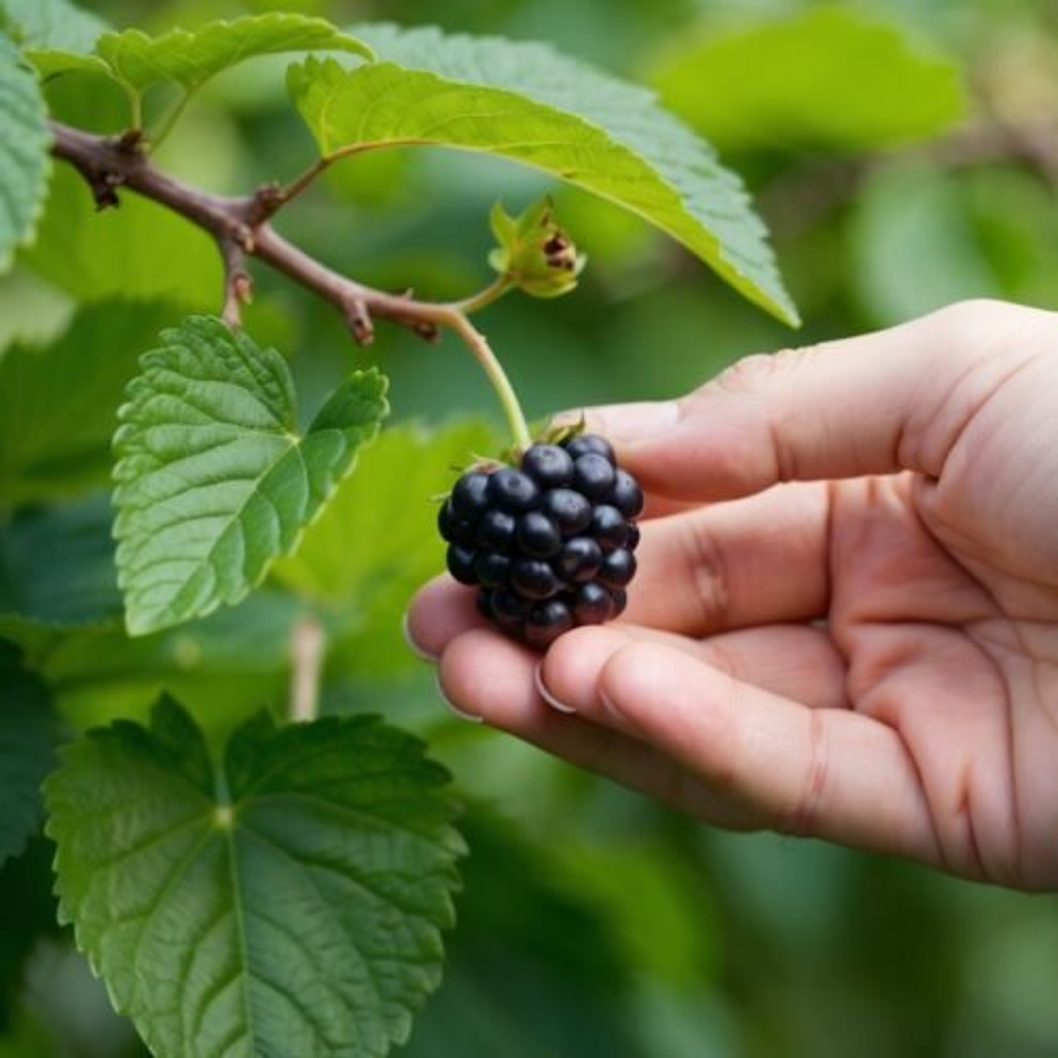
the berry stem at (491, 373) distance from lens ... 33 cm
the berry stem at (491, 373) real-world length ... 2 cm
